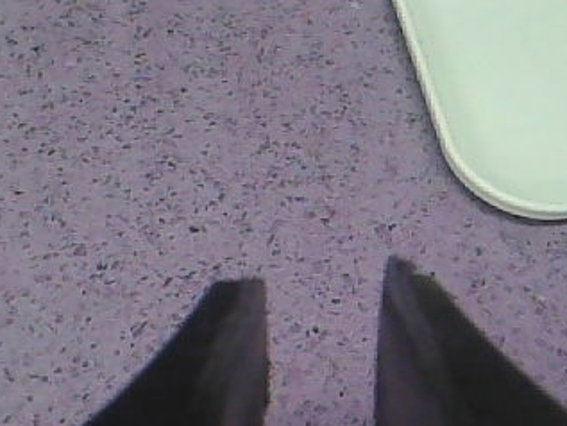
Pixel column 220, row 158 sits 31 cm from the camera.
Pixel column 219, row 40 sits 34 cm from the camera.
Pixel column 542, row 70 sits 34 cm from the camera.
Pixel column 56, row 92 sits 33 cm from the camera.
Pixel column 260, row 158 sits 31 cm from the camera.
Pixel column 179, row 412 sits 8 cm from the camera.
